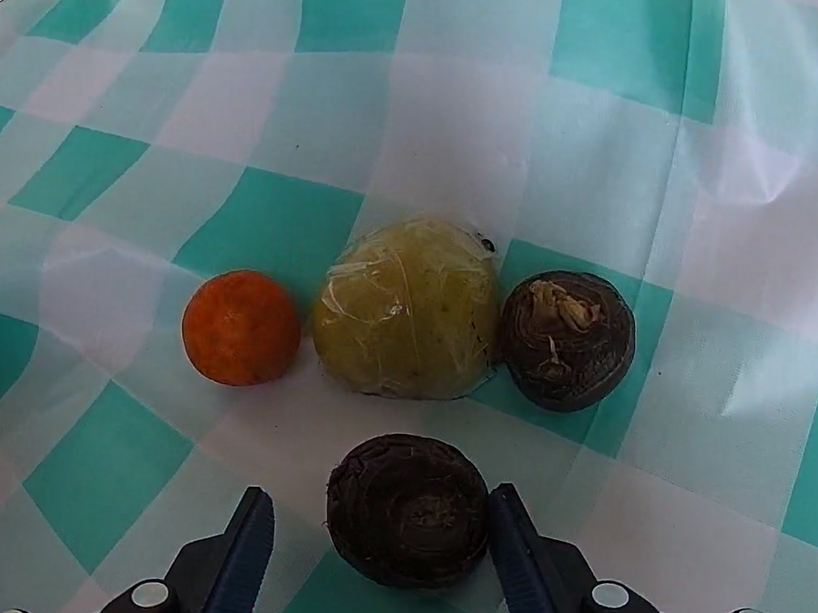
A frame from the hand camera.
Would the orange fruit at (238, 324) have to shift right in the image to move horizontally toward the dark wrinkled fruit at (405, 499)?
Yes.
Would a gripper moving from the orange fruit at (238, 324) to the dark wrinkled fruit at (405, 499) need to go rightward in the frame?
Yes.
